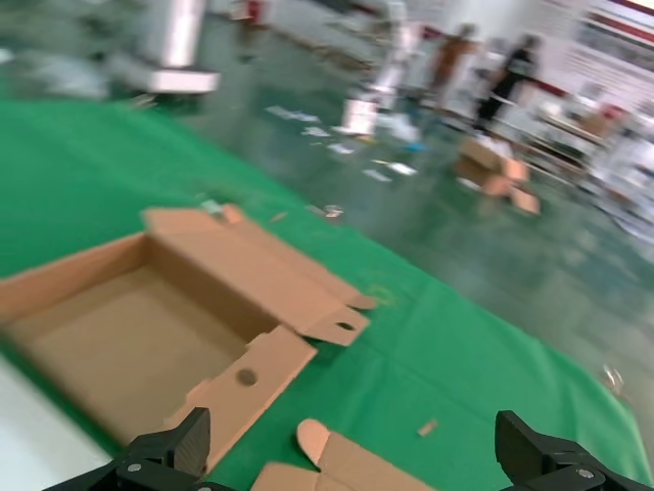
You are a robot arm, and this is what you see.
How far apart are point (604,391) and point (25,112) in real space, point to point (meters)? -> 1.117 m
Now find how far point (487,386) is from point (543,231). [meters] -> 3.675 m
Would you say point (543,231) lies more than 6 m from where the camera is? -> no
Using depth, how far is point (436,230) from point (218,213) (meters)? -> 2.586 m
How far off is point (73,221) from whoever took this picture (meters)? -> 0.533 m
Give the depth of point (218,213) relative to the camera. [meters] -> 0.685 m
